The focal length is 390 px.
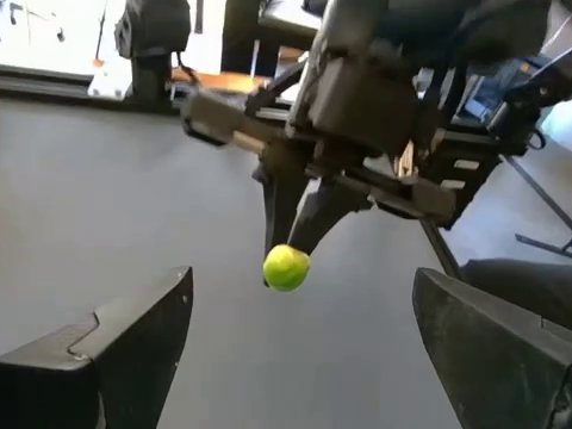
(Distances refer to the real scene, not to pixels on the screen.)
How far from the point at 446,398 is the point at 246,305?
192mm

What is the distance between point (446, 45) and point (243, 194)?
310 millimetres

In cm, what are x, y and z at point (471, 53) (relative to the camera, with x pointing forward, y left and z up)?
(20.6, -9.7, 8.5)

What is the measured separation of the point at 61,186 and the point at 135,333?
426 millimetres

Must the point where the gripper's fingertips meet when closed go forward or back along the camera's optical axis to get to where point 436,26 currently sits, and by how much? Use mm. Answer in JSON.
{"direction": "forward", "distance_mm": 95}

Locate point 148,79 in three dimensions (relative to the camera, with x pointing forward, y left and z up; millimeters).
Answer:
(536, 195, 191)

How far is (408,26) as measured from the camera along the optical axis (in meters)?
0.213

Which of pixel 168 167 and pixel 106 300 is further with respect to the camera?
pixel 168 167

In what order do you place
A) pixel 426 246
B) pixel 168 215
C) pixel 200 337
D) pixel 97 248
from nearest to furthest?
pixel 200 337 → pixel 97 248 → pixel 168 215 → pixel 426 246

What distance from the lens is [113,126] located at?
0.532m

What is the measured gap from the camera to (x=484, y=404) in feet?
0.255

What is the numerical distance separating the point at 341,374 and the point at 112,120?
453 millimetres

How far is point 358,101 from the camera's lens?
8.10 inches

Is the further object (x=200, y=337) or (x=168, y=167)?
(x=168, y=167)

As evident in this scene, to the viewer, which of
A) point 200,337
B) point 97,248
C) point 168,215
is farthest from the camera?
point 168,215

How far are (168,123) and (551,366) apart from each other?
570mm

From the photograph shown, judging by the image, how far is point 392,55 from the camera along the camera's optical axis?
218 millimetres

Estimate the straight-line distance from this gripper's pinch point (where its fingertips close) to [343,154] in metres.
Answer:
0.139

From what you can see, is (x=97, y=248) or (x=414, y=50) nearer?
(x=414, y=50)

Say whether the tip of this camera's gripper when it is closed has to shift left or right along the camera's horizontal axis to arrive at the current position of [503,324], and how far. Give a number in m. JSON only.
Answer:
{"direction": "right", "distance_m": 0.035}

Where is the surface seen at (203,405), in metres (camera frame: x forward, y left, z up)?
(0.286, 0.063, -0.145)

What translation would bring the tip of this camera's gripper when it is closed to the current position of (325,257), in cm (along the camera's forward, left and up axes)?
(31.9, -3.8, -2.8)

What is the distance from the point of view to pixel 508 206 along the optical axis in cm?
224.2

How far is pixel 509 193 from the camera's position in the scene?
7.718 feet

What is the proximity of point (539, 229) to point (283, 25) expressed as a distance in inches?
75.80

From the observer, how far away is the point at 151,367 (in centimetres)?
7.8

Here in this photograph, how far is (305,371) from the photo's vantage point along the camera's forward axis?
12.78 inches
